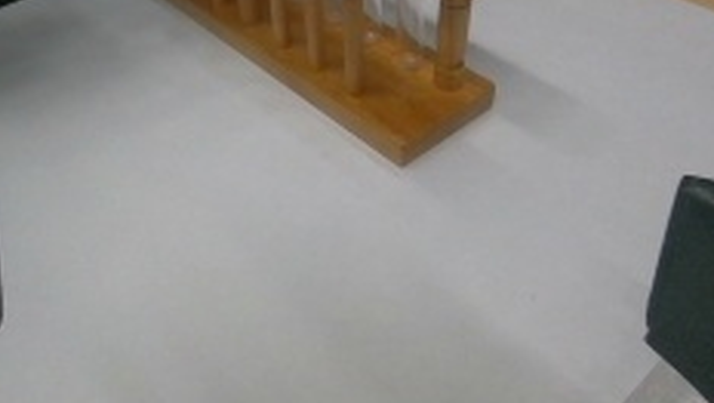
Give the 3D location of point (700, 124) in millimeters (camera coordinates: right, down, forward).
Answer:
(165, -39, 353)

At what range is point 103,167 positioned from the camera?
0.33 metres

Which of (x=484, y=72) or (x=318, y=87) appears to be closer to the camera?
(x=318, y=87)

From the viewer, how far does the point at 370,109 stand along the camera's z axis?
336mm

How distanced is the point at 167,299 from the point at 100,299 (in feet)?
0.10

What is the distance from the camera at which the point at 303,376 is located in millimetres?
256

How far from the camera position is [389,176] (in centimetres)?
32.6

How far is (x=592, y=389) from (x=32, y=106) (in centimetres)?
31.2

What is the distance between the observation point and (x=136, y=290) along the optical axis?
0.28m

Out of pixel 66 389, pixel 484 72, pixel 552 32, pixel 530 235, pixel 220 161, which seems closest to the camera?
pixel 66 389

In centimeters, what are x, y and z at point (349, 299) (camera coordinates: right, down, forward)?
(-0.4, 4.0, 27.9)

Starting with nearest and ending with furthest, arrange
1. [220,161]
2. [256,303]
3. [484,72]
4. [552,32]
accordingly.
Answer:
1. [256,303]
2. [220,161]
3. [484,72]
4. [552,32]

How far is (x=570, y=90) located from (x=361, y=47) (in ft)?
0.39

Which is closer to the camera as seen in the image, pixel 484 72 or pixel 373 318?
pixel 373 318

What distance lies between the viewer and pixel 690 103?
0.36m

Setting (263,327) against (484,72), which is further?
(484,72)

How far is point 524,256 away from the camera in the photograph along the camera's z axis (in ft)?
0.97

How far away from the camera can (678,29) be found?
1.340 feet

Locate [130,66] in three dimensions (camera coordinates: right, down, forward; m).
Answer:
(-0.136, -0.082, 0.385)

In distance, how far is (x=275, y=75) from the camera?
14.78 inches

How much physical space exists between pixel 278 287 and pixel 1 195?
0.15 metres

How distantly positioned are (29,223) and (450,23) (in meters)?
0.22

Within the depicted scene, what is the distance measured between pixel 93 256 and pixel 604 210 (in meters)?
0.23
